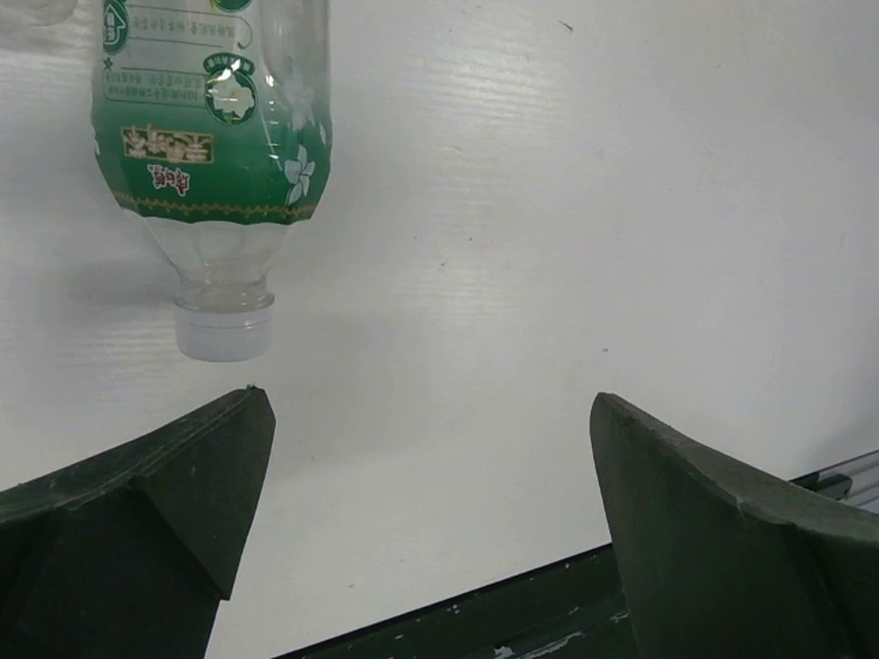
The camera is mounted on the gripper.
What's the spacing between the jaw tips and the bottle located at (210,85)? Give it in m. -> 0.094 m.
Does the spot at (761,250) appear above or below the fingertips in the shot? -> Above.
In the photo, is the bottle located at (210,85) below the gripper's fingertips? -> No.
